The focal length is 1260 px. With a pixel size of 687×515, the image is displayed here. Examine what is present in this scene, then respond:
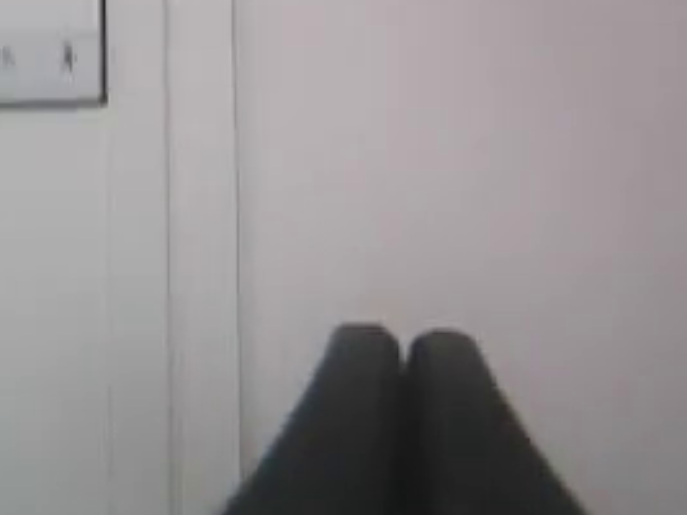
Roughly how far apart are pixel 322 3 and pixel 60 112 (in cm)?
26.8

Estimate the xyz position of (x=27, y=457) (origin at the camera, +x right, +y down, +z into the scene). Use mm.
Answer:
(-295, 183, 1248)

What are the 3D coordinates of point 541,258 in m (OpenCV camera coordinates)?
(0.181, 0.001, 1.159)

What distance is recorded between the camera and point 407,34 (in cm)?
115.2

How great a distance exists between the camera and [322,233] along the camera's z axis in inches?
46.69

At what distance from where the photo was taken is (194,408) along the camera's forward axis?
1.24 m

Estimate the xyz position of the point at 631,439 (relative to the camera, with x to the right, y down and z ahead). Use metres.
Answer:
(0.260, 0.162, 1.169)

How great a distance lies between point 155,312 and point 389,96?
0.991 ft

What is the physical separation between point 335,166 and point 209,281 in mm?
164

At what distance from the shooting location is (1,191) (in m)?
1.22

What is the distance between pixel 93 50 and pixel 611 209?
0.50 meters

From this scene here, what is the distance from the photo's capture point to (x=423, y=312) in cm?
118.0

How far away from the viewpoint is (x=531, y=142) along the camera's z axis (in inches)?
45.25

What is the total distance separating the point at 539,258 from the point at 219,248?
0.979ft

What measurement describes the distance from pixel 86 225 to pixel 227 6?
9.69 inches

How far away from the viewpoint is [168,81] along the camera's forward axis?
1187 millimetres

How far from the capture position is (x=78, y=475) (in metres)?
1.25

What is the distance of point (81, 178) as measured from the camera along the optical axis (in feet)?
3.97
